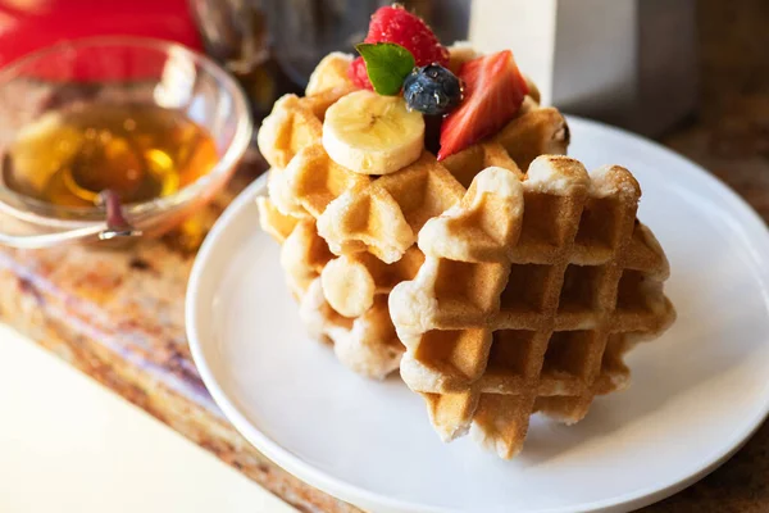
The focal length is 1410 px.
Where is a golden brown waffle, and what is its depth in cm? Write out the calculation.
Position in the image: (382, 196)
Edge pixels: (269, 178), (564, 150)
Span in pixels = √((564 - 269)² + (178 - 150)²) = 296 px
Actual span ≈ 9.1 cm
Depth = focal length × actual span / span in pixels = 1410 × 9.1 / 296 = 43.3 cm
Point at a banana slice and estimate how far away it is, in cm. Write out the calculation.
Position in the image: (373, 134)
Edge pixels: (323, 127), (423, 139)
Span in pixels = √((423 - 323)² + (139 - 127)²) = 101 px
Actual span ≈ 3.1 cm
Depth = focal length × actual span / span in pixels = 1410 × 3.1 / 101 = 43.3 cm
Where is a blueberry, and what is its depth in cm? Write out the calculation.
Position in the image: (432, 90)
Edge pixels: (404, 87), (460, 92)
Span in pixels = √((460 - 404)² + (92 - 87)²) = 56 px
Actual span ≈ 1.7 cm
Depth = focal length × actual span / span in pixels = 1410 × 1.7 / 56 = 42.8 cm
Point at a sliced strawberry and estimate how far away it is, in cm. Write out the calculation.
Position in the image: (483, 101)
Edge pixels: (441, 159), (512, 53)
Span in pixels = √((512 - 441)² + (159 - 53)²) = 128 px
Actual span ≈ 3.9 cm
Depth = focal length × actual span / span in pixels = 1410 × 3.9 / 128 = 43.0 cm
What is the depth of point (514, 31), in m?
0.537
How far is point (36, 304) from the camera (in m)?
0.523
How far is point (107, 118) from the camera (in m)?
0.575
